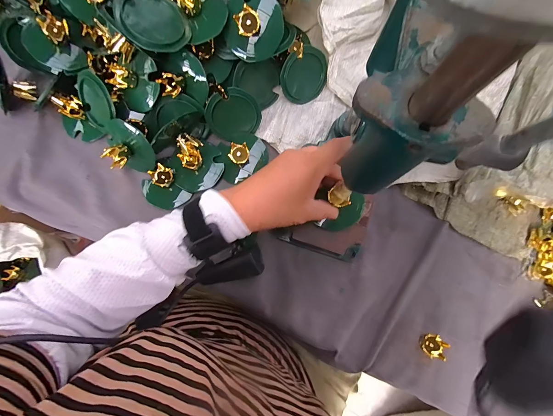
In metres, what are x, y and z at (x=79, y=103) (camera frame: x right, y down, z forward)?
(-0.279, -0.147, 0.370)

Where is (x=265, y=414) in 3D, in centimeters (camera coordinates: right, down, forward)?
(-1.0, 17.9, 22.6)

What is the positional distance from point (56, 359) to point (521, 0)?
323mm

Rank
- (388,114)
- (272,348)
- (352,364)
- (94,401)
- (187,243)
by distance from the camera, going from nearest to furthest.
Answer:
(388,114)
(94,401)
(187,243)
(352,364)
(272,348)

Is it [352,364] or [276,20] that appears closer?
[352,364]

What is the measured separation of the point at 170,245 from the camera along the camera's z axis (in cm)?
24.0

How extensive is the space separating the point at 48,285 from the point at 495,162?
37.2 cm

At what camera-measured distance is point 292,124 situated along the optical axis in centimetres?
39.3

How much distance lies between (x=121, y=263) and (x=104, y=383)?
9.0 centimetres

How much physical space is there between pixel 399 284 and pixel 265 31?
40.2 centimetres

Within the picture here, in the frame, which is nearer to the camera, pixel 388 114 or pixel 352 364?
pixel 388 114

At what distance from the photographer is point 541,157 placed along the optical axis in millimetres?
310

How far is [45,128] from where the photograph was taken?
15.03 inches

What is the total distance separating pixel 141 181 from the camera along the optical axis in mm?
372

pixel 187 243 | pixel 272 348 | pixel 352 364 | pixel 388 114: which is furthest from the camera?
pixel 272 348

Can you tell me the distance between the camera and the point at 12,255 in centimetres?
45.9

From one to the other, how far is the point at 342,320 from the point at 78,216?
0.413 m

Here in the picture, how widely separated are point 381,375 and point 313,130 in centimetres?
34.7

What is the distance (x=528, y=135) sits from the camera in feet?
0.527

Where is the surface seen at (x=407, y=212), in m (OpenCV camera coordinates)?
(0.190, 0.006, 0.380)

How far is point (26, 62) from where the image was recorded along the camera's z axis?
0.383m

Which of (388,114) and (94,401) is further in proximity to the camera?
(94,401)

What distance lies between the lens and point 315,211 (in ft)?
0.921
